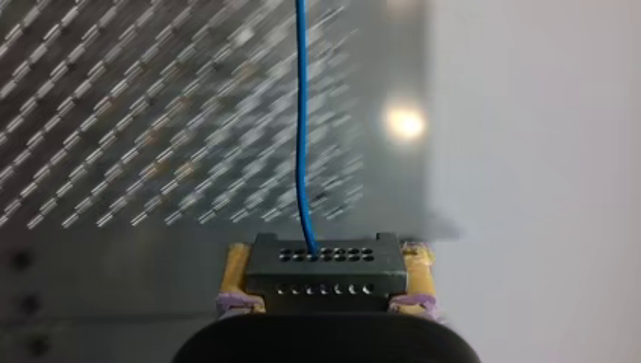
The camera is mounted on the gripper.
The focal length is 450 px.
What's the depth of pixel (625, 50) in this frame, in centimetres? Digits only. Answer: 29.2
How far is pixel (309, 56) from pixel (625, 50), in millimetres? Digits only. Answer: 204
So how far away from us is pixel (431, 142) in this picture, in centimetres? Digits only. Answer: 28.8
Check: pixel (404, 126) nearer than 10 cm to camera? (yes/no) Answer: No
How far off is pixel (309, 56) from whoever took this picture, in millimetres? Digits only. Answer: 267
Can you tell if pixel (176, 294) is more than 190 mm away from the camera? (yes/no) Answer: Yes
